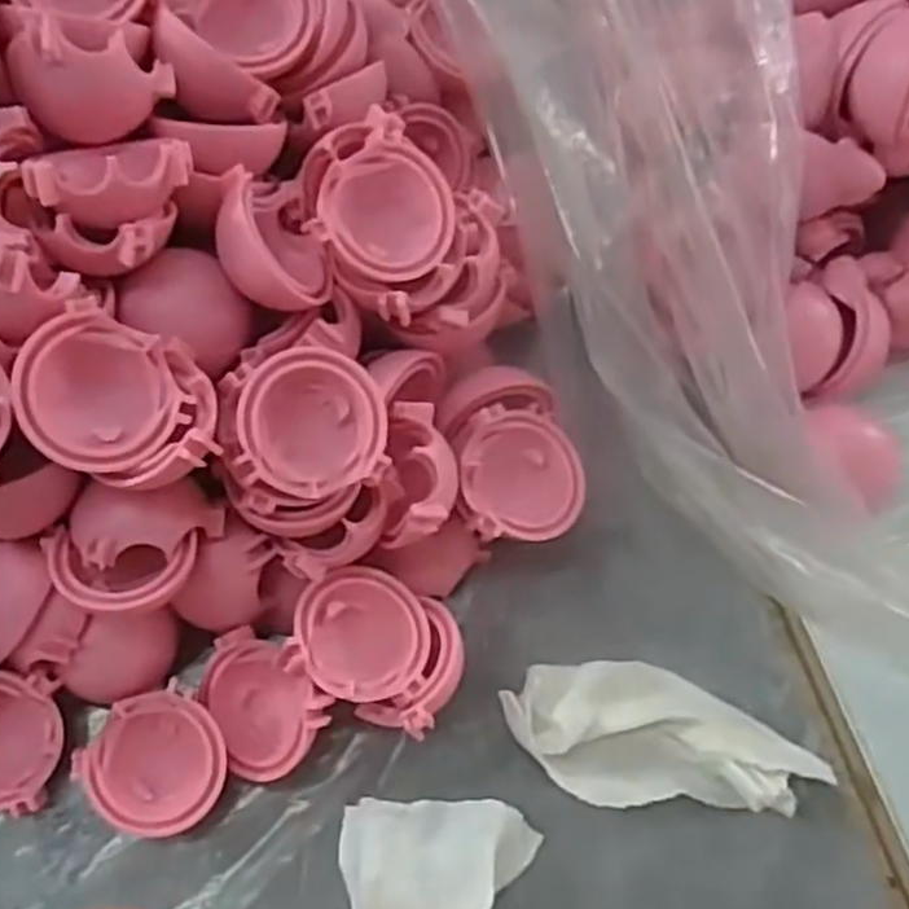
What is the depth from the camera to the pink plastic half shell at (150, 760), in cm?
19.8
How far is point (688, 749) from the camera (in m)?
0.20
